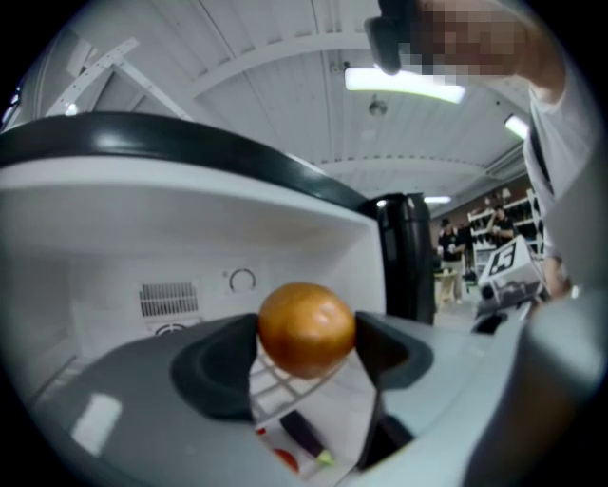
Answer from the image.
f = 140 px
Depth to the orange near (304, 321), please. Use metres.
I'd say 0.070 m.
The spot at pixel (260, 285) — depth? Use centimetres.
Somewhere near 25.0 cm.
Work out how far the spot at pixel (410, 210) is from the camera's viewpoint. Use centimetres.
It's about 11.4 cm away.
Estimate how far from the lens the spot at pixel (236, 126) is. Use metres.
1.401 m, roughly.
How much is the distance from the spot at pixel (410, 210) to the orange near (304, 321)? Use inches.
5.1 in
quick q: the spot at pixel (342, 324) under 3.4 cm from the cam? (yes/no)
no
